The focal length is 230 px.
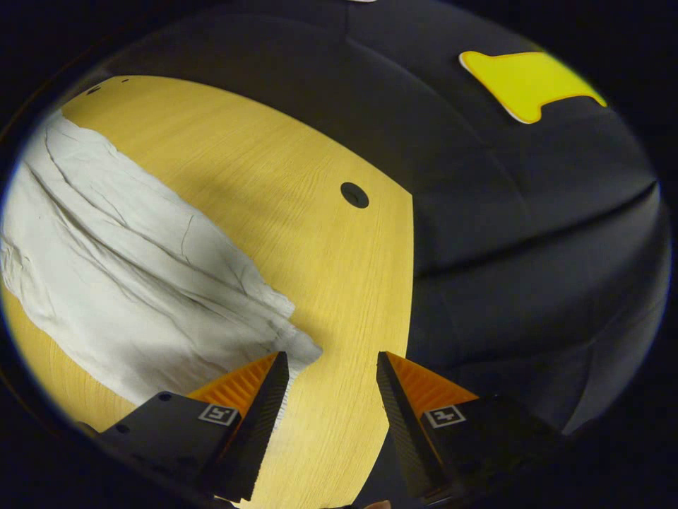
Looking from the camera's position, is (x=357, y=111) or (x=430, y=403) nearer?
(x=430, y=403)

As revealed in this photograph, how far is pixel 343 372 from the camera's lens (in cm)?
23.0

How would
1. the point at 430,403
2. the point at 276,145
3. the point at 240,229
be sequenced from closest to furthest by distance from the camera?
the point at 430,403 → the point at 240,229 → the point at 276,145

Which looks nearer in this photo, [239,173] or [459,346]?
[239,173]

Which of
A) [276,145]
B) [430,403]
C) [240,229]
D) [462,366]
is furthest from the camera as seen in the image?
[462,366]

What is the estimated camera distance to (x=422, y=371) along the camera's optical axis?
105mm

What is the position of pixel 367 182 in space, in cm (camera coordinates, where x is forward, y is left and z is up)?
(43.0, -5.8, 16.5)

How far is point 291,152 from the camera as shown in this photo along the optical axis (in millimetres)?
341

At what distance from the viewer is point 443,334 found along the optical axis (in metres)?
0.548

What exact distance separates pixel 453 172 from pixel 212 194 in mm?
458

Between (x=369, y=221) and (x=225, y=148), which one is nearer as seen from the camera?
(x=225, y=148)

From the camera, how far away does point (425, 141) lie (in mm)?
369

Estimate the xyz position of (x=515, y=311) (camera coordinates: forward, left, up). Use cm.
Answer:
(42.6, -45.2, -15.8)

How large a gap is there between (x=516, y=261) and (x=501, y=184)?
22.3cm

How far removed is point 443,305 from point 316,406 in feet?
1.610

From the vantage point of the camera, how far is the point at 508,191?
39.9 centimetres

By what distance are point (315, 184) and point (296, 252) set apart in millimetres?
144

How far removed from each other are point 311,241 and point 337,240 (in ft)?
0.148

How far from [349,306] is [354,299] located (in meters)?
0.015

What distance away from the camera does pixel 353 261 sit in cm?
32.2

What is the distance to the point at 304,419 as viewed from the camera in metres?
0.175

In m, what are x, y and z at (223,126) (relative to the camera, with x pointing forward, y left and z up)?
(0.271, 0.180, 0.233)

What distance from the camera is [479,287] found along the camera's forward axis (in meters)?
0.509
